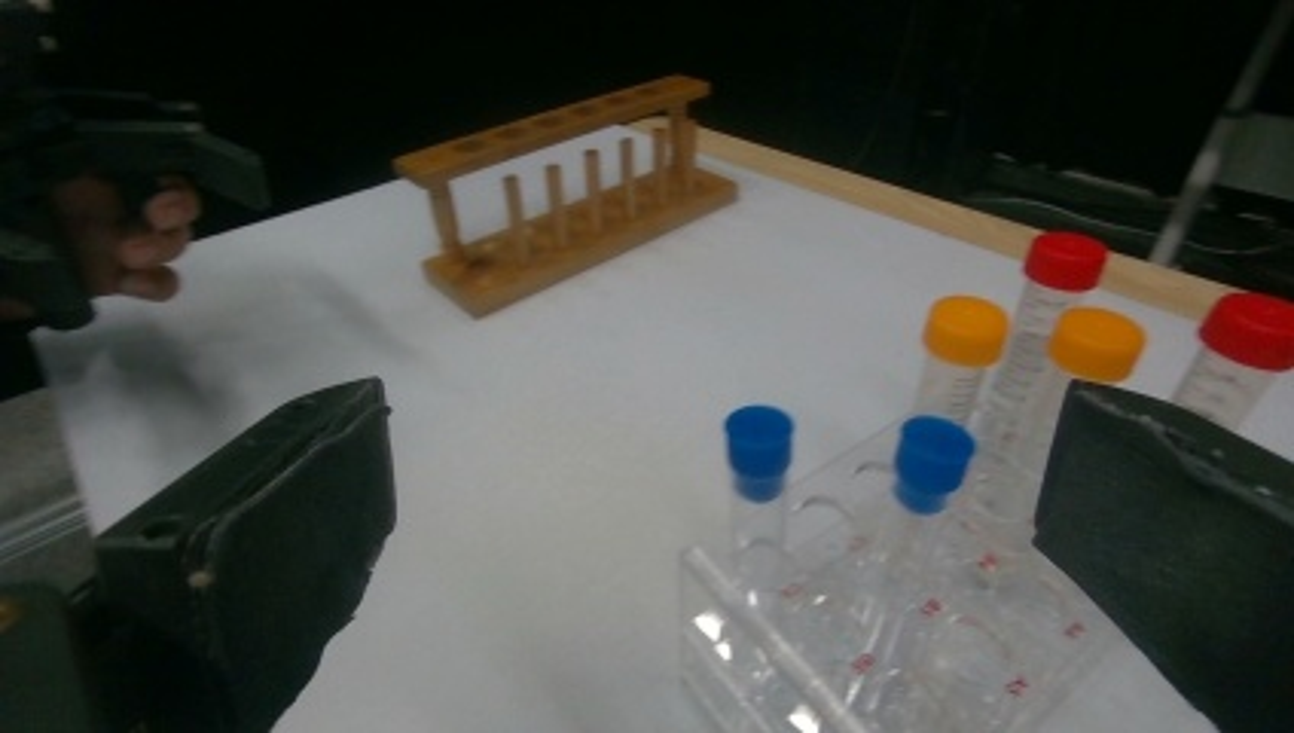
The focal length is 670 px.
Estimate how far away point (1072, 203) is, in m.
1.85
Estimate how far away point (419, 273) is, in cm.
45.7
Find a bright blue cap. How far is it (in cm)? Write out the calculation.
Position in the image: (935, 444)
Edges: (924, 510), (941, 420)
Size in pixels = √((941 - 924)² + (510 - 420)²) = 92 px
Physical size ≈ 2.1 cm
Distance from the camera = focal length · physical size / size in pixels = 670 · 2.1 / 92 = 15.3 cm
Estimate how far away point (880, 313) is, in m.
0.40
